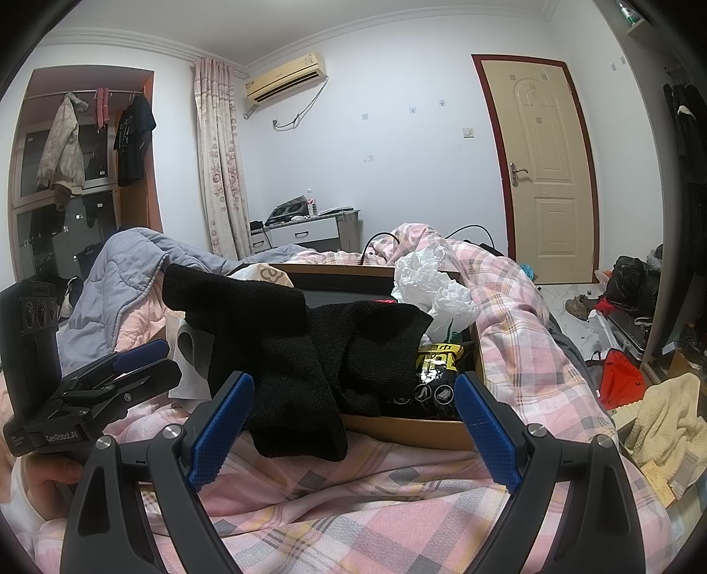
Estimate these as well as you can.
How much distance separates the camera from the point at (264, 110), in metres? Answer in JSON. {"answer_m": 1.90}
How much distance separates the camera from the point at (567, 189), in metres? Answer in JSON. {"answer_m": 1.39}
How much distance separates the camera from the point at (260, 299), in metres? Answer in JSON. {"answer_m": 0.14}
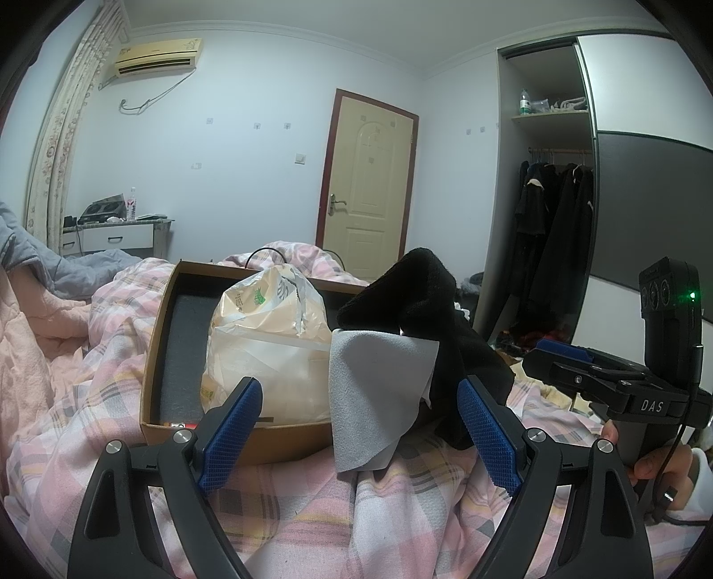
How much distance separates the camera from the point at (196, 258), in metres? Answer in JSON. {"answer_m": 1.68}
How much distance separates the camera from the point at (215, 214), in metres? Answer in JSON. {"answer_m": 1.66}
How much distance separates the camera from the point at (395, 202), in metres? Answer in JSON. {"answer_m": 2.25}
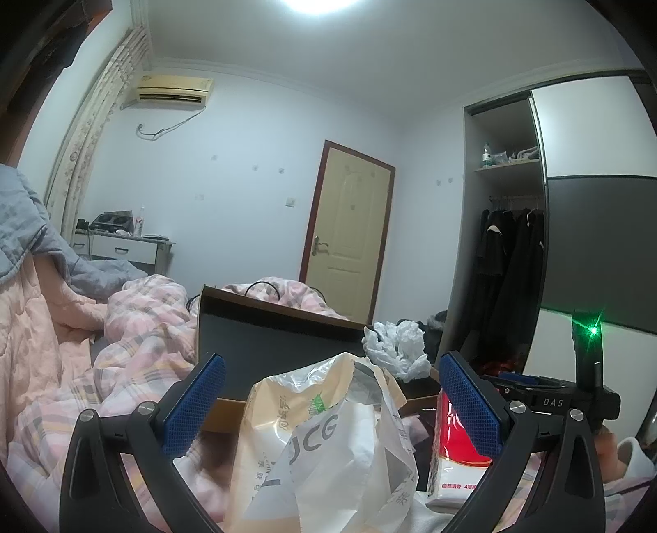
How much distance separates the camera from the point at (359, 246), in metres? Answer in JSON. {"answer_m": 2.38}
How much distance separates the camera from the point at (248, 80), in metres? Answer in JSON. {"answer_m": 1.71}
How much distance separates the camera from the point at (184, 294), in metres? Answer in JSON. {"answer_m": 0.51}
